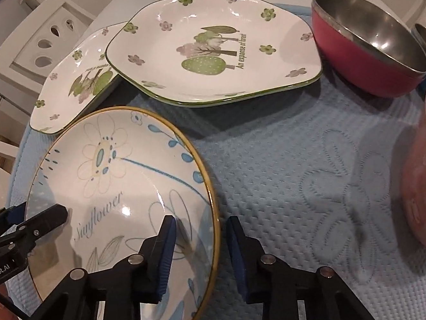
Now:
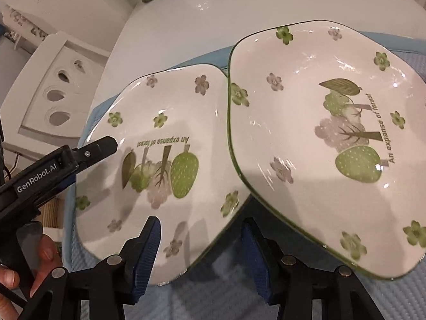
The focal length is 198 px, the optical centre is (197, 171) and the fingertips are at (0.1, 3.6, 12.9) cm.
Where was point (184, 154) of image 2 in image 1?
[107, 72]
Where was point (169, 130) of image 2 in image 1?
[105, 61]
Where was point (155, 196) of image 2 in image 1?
[83, 96]
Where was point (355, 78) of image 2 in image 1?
[239, 26]
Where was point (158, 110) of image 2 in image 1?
[103, 49]
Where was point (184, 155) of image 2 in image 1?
[107, 72]
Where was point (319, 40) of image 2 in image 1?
[215, 3]
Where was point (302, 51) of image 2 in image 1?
[197, 9]
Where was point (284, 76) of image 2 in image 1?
[175, 23]
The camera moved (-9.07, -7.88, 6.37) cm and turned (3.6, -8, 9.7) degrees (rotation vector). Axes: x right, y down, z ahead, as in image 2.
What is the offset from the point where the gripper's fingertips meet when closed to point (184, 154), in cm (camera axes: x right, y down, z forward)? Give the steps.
Same point in image 1: (107, 72)
Lens distortion: too large to triangulate
Depth ≈ 16.5 cm
Right of the camera = (x − centre x) × depth / focal length = (184 − 197) × 16.5 / 198 = -1.1 cm
Down from the camera = (y − centre y) × depth / focal length = (154 − 171) × 16.5 / 198 = -1.4 cm
Offset = (right, down, depth) − fingertips = (-1.1, -1.4, 16.5) − (0.1, 3.6, 12.9) = (-1.2, -5.0, 3.6) cm
If I closed now, would that point be between the fingertips? no
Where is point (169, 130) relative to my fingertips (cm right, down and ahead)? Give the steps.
Same point in image 1: (105, 61)
Lens distortion: too large to triangulate
Depth ≈ 18.2 cm
Right of the camera = (x − centre x) × depth / focal length = (169 − 197) × 18.2 / 198 = -2.6 cm
Down from the camera = (y − centre y) × depth / focal length = (130 − 171) × 18.2 / 198 = -3.8 cm
Offset = (right, down, depth) − fingertips = (-2.6, -3.8, 18.2) − (0.1, 3.6, 12.9) = (-2.7, -7.4, 5.3) cm
If I closed now, would that point be between the fingertips? no
